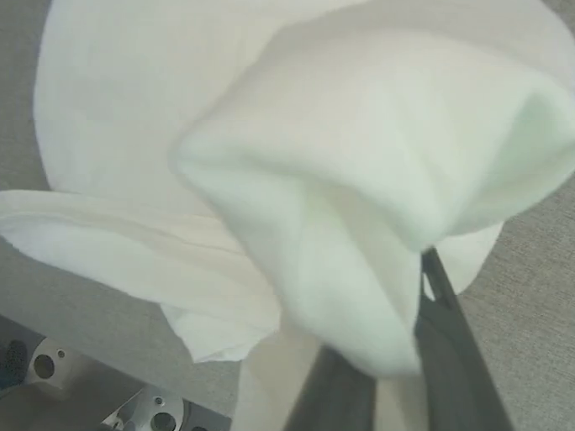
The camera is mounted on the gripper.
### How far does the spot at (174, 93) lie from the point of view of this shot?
It's about 20.3 cm away.

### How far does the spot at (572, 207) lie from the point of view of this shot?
It's about 15.8 cm away.

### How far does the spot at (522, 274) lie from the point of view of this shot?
It's about 16.9 cm away.

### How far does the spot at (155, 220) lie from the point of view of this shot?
It's about 21.2 cm away.

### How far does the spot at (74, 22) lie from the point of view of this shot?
It's about 20.4 cm away.

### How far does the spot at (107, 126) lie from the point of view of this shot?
It's about 21.3 cm away.

